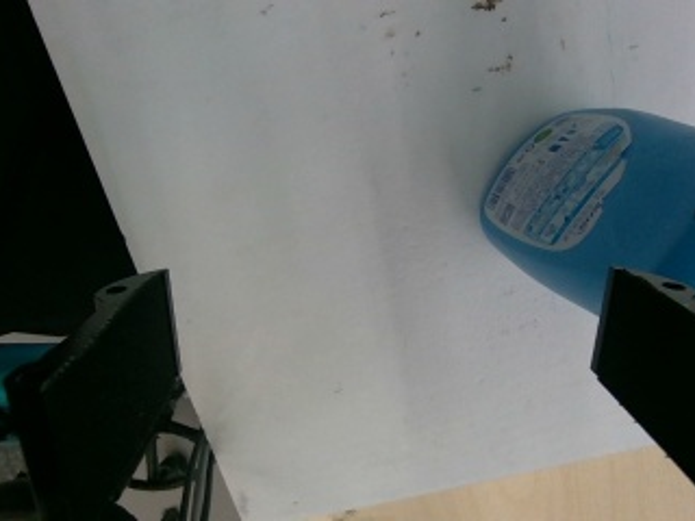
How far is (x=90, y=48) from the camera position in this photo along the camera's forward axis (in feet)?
0.830

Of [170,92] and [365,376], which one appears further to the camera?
[365,376]

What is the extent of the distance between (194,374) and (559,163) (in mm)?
251

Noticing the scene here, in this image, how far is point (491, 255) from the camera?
29.4cm

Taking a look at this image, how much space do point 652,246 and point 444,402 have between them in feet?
0.687

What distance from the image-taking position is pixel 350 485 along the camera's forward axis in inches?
13.45

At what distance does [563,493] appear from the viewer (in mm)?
349

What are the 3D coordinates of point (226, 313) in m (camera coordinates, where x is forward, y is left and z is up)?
(0.301, 0.077, -0.034)

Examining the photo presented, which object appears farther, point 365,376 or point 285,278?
point 365,376

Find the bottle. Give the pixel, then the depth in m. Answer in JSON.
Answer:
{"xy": [633, 200], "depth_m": 0.159}

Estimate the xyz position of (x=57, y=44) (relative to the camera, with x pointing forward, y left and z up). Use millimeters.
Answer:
(252, 159, 118)

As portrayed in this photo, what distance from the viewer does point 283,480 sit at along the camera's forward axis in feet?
1.113

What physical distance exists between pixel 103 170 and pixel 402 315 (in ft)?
0.663

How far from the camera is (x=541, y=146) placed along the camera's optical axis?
9.55 inches

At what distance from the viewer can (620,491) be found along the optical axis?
350 millimetres

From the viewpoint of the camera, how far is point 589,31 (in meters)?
0.258

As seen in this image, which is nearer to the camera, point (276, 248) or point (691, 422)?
point (691, 422)

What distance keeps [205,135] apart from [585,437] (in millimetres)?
323
